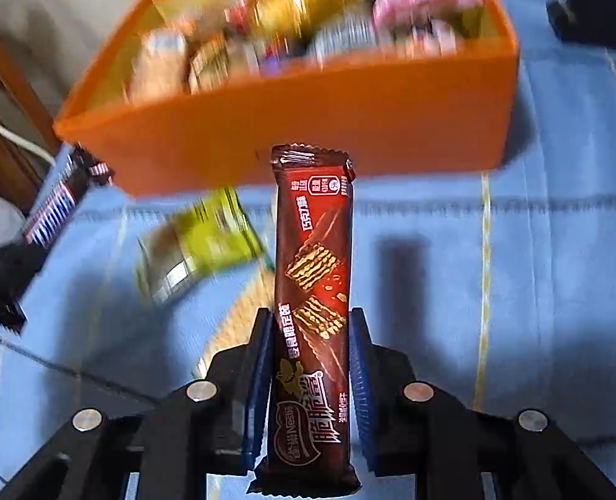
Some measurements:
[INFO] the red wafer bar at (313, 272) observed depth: 4.1 in
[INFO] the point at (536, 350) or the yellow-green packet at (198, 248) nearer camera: the point at (536, 350)
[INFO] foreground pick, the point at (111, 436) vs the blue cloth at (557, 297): the point at (111, 436)
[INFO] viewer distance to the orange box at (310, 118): 8.7 in
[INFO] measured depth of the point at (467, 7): 8.4 in
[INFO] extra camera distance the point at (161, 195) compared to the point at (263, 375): 9.5 in
